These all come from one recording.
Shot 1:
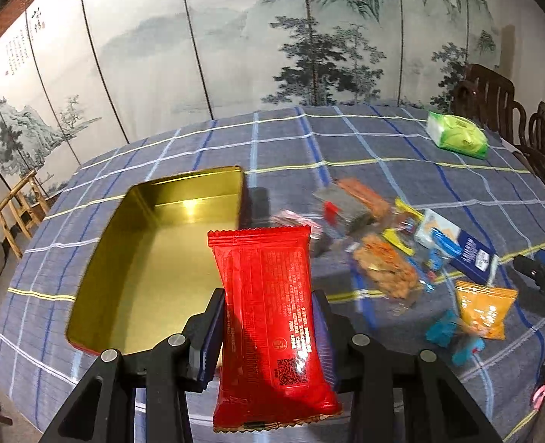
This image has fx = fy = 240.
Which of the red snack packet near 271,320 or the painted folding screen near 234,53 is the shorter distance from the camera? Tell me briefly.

The red snack packet is the nearer one.

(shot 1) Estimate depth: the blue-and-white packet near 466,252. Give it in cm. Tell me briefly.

19.6 centimetres.

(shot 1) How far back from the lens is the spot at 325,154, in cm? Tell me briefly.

Depth: 37.6 centimetres.

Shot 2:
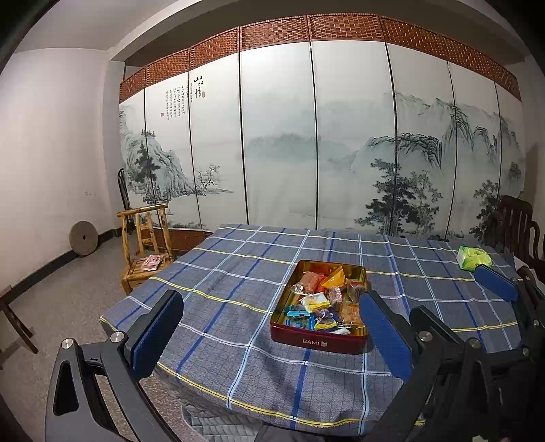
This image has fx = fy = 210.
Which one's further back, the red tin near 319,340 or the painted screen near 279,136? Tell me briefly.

That's the painted screen.

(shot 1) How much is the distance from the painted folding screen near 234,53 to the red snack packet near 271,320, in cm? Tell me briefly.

107.1 centimetres

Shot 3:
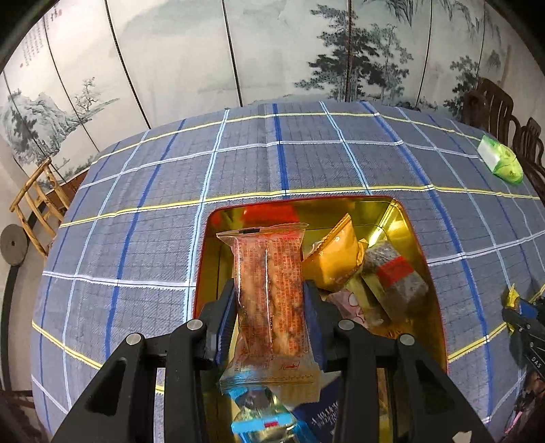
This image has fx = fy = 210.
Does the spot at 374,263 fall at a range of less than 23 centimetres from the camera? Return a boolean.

True

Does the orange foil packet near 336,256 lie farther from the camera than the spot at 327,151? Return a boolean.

False

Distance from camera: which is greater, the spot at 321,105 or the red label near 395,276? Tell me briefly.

The spot at 321,105 is further away.

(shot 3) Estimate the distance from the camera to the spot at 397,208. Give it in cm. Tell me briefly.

Estimated at 16.3 centimetres.

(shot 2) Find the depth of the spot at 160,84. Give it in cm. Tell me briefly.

About 132.4 centimetres.

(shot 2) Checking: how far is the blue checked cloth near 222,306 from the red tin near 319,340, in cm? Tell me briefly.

Around 23.3 centimetres, point to point.

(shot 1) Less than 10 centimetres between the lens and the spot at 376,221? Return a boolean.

False

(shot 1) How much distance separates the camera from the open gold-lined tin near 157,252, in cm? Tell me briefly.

26.8 centimetres, roughly.

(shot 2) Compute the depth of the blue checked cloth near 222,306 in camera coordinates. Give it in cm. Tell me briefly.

I'd estimate 44.5 centimetres.

